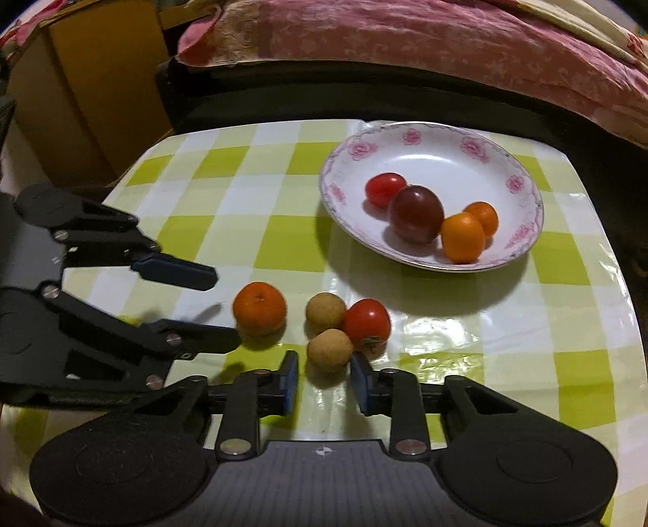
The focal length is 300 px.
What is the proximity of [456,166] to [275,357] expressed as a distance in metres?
0.235

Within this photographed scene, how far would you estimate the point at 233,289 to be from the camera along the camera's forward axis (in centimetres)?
21.7

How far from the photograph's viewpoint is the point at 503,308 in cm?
18.5

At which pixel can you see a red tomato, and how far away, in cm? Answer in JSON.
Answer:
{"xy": [367, 325], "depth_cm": 16.9}

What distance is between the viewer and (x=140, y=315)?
210 mm

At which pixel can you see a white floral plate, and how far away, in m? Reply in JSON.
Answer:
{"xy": [446, 137], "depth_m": 0.257}

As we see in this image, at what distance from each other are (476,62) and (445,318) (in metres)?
0.290

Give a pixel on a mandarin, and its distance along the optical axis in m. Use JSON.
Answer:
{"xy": [258, 308], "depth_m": 0.178}

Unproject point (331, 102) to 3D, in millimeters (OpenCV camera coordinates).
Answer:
(3, -224, 318)

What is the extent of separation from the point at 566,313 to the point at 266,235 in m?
0.248

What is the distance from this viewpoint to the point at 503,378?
16.0 centimetres

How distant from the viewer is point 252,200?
267 mm

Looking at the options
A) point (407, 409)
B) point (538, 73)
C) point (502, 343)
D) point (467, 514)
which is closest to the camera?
point (467, 514)

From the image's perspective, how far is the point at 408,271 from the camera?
21.1 cm

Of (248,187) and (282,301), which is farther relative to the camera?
(248,187)

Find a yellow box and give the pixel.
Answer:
[92,88]

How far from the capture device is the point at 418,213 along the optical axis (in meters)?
0.189

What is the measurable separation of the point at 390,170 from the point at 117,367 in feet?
0.847

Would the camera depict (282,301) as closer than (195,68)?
Yes

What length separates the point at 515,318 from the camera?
0.590ft

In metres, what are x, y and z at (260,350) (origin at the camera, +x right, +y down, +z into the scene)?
(-0.045, 0.042, 0.190)
